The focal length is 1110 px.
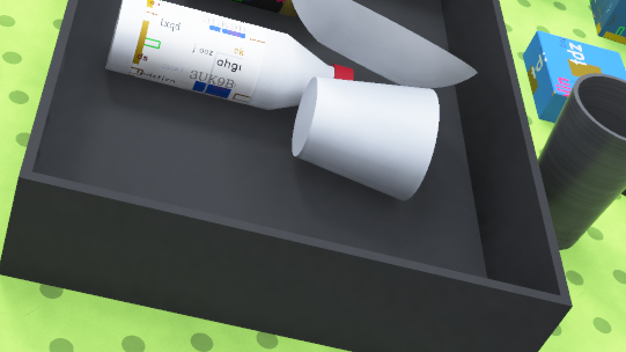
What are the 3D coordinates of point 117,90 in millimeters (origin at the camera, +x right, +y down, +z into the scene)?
(-128, -56, 720)

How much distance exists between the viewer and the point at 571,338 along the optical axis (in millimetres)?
699

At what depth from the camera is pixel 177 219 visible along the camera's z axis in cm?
55.9

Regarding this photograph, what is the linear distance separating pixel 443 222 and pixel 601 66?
24.5 centimetres

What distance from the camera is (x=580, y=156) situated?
699 millimetres

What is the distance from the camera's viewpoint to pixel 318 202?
2.321 ft

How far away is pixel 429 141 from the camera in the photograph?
0.68 meters

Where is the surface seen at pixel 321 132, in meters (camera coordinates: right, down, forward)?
(0.005, -0.027, 0.680)

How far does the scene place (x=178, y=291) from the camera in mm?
596

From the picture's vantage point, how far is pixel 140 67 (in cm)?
71.0

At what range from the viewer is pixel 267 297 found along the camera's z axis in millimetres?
600
